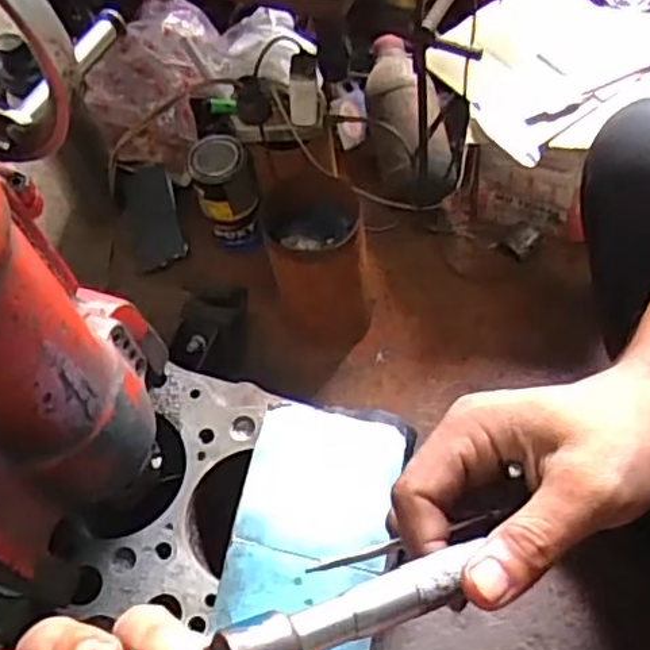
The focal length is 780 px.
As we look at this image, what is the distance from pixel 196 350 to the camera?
0.853 meters

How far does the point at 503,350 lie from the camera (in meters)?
0.908

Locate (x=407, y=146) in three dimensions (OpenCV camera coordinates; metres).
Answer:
(0.098, -0.212, 0.928)

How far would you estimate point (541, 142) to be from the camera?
0.826 metres

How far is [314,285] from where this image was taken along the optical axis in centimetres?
80.9

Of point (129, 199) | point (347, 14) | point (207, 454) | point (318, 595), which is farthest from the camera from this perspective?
point (129, 199)

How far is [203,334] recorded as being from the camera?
87.9 cm

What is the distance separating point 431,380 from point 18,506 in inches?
21.76

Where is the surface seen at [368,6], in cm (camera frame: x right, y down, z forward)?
(4.0, -29.4, 72.2)

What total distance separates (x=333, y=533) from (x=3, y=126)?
1.027 ft

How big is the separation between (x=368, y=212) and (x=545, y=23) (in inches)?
11.58

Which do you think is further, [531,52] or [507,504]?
[531,52]

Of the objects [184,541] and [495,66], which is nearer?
[184,541]

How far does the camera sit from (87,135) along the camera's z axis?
100.9 cm

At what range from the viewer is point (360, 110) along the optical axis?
3.475ft

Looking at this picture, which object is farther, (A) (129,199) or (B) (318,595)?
(A) (129,199)

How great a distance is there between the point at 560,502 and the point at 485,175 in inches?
27.37

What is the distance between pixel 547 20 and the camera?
897 mm

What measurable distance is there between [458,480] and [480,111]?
2.035 feet

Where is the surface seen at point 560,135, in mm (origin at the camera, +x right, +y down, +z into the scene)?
(250, -201, 828)

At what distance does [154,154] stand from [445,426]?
0.857 m

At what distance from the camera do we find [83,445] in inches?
16.70

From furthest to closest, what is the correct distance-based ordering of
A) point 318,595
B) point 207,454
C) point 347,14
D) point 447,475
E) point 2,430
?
point 347,14, point 207,454, point 318,595, point 2,430, point 447,475
